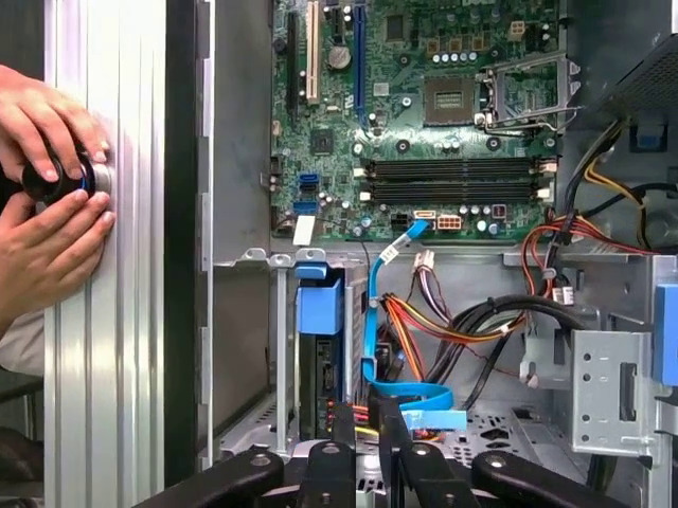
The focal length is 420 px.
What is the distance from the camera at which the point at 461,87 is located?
353mm

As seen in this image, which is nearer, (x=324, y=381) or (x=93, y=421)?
(x=324, y=381)

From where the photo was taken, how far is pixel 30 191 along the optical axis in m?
0.43

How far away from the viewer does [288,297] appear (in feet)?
0.81

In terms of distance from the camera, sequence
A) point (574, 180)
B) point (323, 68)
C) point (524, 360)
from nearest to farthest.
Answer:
point (524, 360) → point (574, 180) → point (323, 68)

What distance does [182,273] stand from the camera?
23.5cm

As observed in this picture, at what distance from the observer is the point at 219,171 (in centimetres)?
30.0

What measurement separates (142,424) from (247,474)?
0.41 metres

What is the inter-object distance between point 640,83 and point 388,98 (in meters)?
0.18

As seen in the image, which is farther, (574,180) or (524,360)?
(574,180)

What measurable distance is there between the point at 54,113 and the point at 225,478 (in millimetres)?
437

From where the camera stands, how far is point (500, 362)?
1.197ft

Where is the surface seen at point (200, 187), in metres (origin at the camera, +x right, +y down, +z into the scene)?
(-0.078, -0.041, 0.237)

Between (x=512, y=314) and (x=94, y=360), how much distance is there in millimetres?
423

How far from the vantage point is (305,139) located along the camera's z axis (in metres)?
0.38

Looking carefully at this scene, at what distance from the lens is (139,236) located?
43.7 centimetres

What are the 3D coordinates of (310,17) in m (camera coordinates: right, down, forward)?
(-0.025, -0.214, 0.367)
